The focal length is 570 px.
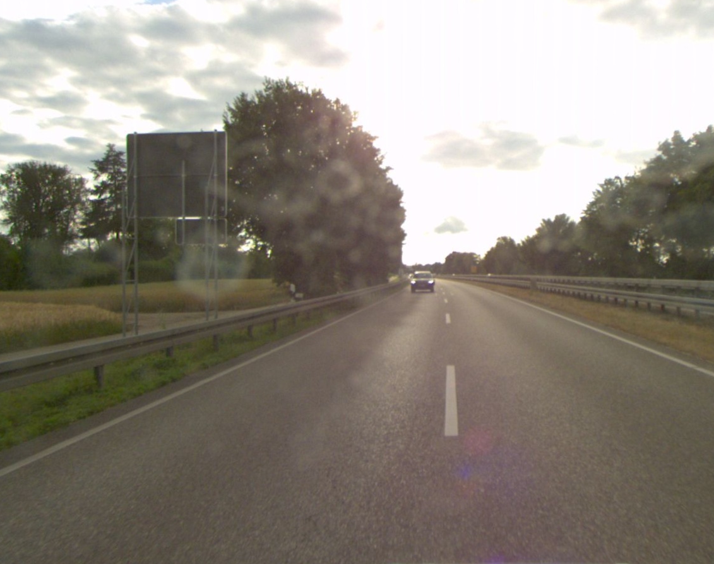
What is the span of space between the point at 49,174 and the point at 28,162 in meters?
2.48

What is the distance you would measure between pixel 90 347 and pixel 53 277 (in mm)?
35939

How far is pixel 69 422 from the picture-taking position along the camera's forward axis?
726 cm

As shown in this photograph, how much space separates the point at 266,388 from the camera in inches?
347

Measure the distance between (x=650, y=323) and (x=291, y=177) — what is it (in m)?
17.5

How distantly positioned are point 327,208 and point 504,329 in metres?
16.9

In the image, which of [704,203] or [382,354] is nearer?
[382,354]

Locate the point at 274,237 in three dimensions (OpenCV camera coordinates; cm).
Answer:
(-380, -220, 2889)

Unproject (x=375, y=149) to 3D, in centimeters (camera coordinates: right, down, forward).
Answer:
(136, -787, 3418)

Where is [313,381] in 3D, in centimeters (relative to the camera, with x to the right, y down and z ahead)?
(-60, 154, 907)

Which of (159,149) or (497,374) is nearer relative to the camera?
(497,374)

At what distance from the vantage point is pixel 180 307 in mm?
38404

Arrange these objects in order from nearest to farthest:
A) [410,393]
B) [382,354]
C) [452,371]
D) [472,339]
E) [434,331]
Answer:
[410,393] < [452,371] < [382,354] < [472,339] < [434,331]

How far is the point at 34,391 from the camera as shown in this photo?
6928 millimetres

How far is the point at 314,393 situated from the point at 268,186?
66.5ft

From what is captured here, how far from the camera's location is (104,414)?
7.54m

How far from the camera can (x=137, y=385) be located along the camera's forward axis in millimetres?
9357

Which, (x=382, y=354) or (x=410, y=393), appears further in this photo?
(x=382, y=354)

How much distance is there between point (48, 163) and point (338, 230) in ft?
185

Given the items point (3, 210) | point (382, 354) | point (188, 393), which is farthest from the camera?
point (3, 210)

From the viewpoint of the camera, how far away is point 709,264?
43434 millimetres

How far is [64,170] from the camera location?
7565 cm

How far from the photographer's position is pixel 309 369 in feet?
33.7
